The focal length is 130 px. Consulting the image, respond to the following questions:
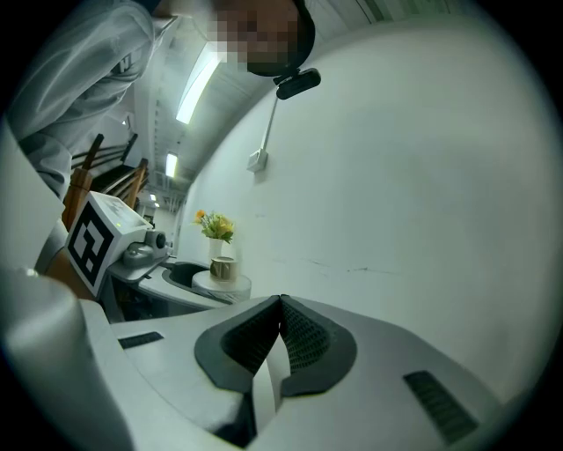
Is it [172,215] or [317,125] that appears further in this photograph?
[172,215]

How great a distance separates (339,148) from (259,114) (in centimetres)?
67.2

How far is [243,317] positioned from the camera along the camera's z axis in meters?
0.07

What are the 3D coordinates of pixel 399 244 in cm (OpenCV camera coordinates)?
(21.9, 3.5, 19.9)

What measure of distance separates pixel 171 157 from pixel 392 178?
3.02 meters

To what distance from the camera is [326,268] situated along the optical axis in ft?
0.96

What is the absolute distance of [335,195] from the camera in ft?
1.02

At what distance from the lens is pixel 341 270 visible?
26.7cm

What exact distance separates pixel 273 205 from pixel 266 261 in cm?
19.2

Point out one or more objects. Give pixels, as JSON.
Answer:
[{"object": "bottle", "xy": [222, 269]}]

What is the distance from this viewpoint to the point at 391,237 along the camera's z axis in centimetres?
21.2

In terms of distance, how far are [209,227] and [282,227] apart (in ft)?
1.00

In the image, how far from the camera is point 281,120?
504 millimetres

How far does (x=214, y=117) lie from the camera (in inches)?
55.23

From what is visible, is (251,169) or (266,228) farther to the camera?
(251,169)

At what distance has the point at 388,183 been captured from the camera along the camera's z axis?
228mm

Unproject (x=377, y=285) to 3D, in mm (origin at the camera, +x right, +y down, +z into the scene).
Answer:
(182, 115, 209)

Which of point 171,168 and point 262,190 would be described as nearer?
point 262,190
